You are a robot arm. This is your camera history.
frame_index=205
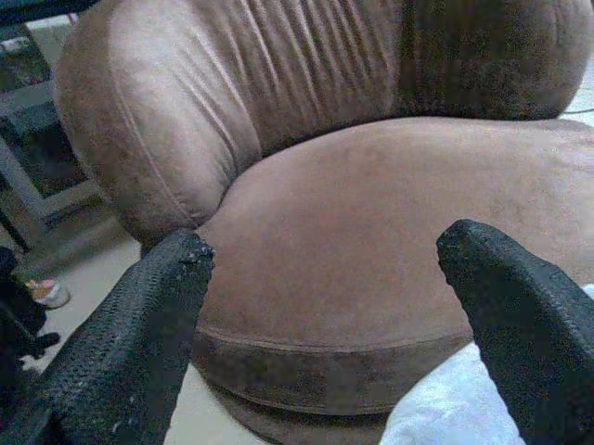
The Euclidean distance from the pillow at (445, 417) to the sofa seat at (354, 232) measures 8.8 inches.
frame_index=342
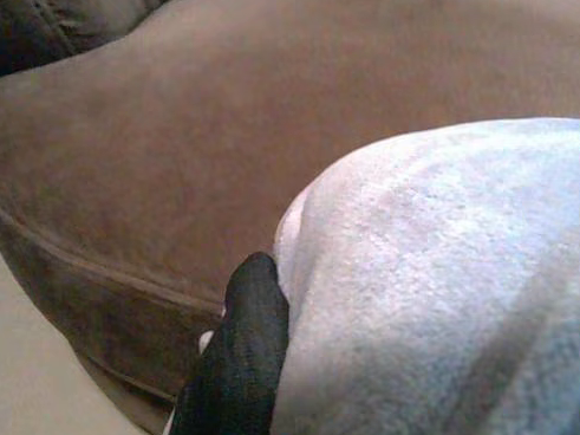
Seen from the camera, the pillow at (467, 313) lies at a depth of 2.4 inches.
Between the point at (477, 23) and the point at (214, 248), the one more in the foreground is the point at (214, 248).
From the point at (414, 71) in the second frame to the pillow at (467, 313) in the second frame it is 11.2 inches.
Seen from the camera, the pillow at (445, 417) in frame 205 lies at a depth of 11.9 inches.
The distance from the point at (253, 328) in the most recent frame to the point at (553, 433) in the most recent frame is 1.6 inches.
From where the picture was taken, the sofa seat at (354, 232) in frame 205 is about 18.3 inches away.
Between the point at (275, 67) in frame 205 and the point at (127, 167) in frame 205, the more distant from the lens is the point at (275, 67) in frame 205.
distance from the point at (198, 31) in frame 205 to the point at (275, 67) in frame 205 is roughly 5.9 inches
